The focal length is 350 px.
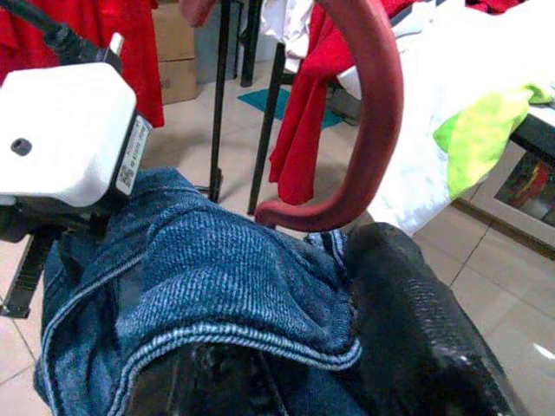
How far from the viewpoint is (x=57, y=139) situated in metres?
0.10

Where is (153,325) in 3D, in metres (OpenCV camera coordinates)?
(-0.020, 0.020, 0.055)

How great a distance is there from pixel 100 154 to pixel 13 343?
87.0 cm

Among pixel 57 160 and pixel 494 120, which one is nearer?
pixel 57 160

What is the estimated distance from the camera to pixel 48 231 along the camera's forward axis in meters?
0.16

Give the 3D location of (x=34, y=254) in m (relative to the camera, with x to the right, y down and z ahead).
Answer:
(-0.114, 0.025, 0.161)

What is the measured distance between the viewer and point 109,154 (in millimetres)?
105

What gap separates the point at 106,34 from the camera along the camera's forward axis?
0.79m

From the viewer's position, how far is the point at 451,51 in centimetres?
29.5

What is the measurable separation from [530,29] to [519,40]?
50mm

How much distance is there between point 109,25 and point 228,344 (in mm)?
921

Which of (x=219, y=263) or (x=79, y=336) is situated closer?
(x=219, y=263)

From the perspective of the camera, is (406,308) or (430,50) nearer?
(406,308)

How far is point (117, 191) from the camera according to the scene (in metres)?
0.11

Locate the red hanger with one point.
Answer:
(368, 130)

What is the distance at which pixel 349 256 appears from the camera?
0.284ft

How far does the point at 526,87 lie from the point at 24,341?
0.96 metres

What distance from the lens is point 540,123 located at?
24.2 centimetres
